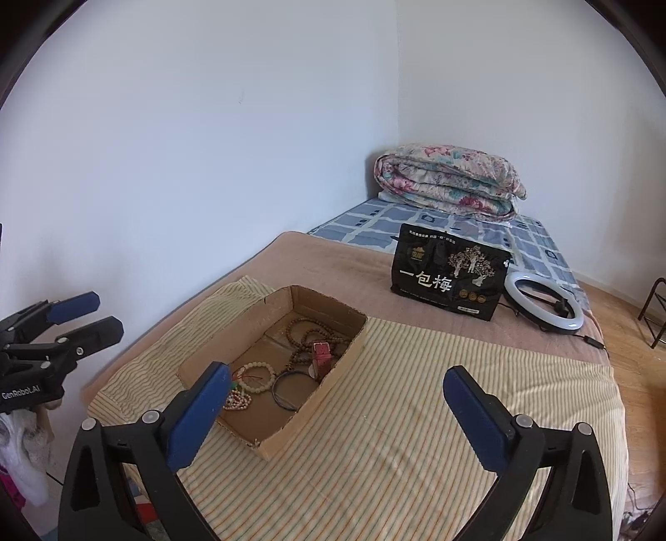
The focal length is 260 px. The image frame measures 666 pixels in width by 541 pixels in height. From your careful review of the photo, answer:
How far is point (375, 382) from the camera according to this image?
35.6cm

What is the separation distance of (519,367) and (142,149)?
0.792 m

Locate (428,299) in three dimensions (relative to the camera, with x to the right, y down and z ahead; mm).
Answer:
(192, 21, 507)

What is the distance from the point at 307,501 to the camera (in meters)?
0.214

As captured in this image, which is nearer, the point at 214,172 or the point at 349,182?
the point at 214,172

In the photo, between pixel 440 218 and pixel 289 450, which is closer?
pixel 289 450

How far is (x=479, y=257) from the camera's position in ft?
1.431

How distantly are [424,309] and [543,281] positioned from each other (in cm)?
42.5

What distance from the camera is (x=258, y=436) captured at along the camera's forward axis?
0.917ft

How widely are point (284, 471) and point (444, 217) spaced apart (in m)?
1.109

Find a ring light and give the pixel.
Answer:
(543, 306)

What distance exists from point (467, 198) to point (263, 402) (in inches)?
45.70

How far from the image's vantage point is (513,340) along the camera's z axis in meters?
0.411

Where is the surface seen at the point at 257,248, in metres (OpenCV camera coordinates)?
(-0.223, -0.117, 0.710)

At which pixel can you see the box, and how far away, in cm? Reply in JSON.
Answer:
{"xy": [275, 441], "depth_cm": 24.3}

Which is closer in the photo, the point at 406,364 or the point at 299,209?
the point at 406,364

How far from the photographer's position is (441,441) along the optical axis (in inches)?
10.57

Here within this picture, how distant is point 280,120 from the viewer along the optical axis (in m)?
0.606

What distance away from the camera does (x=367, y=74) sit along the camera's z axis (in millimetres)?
895
